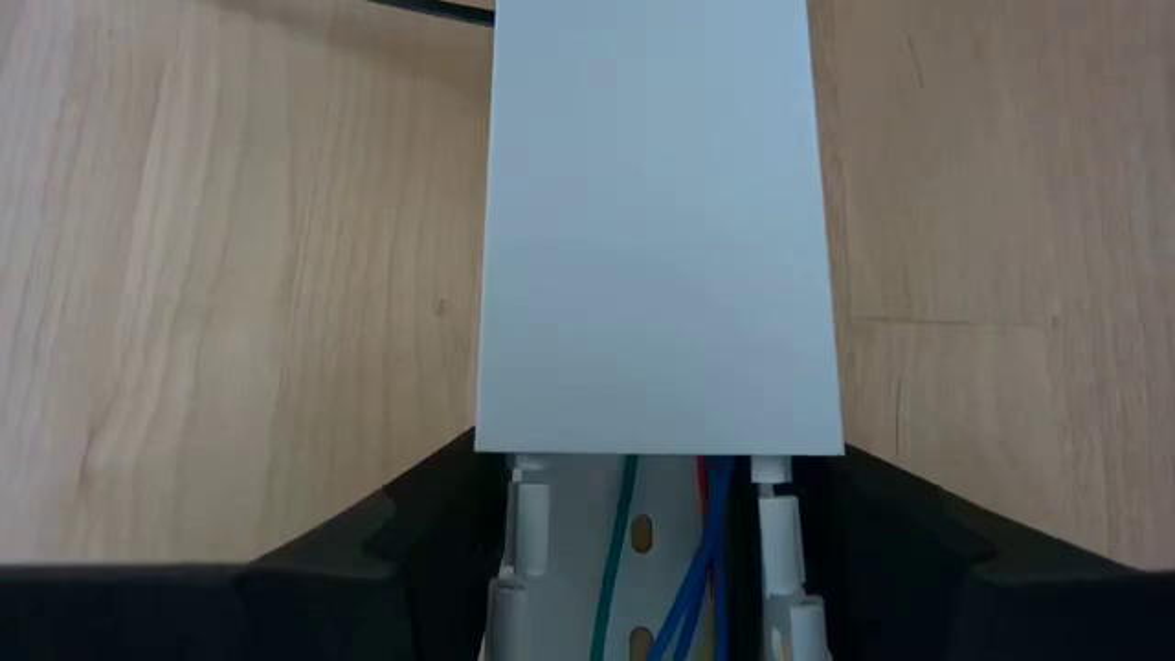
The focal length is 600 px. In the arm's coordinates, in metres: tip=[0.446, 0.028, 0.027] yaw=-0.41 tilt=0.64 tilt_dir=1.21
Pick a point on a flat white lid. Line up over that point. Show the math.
Flat white lid: at (641, 219)
Spot straight below the gripper: (647, 440)
Error right in the picture ~ -0.001 m
Error up in the picture ~ 0.028 m
Picture right, in the arm's axes = (cos(yaw), sin(yaw)) = (cos(-0.41), sin(-0.41)) = (0.917, -0.399)
Picture up, in the arm's axes = (-sin(yaw), cos(yaw)) = (0.399, 0.917)
Move = error right * picture right + error up * picture up = -0.001 * (0.917, -0.399) + 0.028 * (0.399, 0.917) = (0.010, 0.026) m
Target = tip + move = (0.446, 0.028) + (0.010, 0.026) = (0.456, 0.054) m
Distance to move = sqrt(0.010**2 + 0.026**2) = 0.028 m
Already lined up (within 0.02 m)? 0.028 >= 0.02, so no
